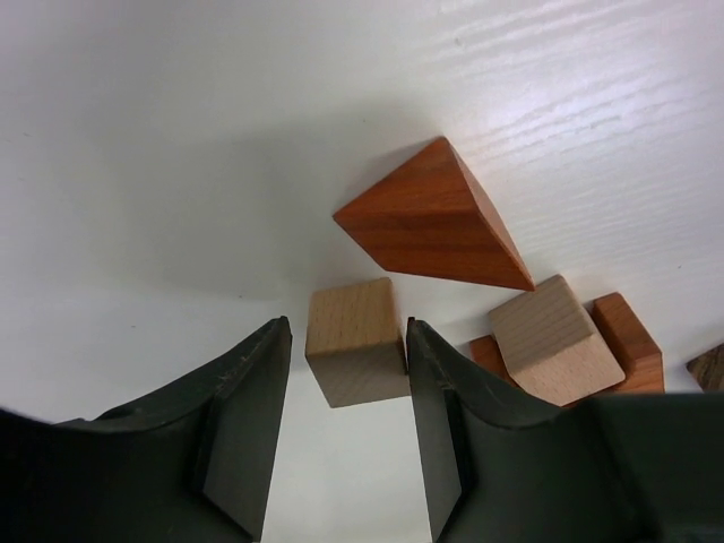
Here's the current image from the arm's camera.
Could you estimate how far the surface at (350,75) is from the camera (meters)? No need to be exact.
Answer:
0.11 m.
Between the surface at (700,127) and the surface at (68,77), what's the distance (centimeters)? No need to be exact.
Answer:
17 cm.
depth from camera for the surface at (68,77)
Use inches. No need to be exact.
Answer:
4 in.
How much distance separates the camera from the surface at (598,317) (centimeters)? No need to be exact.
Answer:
16 cm.
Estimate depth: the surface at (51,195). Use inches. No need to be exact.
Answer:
5 in.
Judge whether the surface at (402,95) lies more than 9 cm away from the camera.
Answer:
Yes.
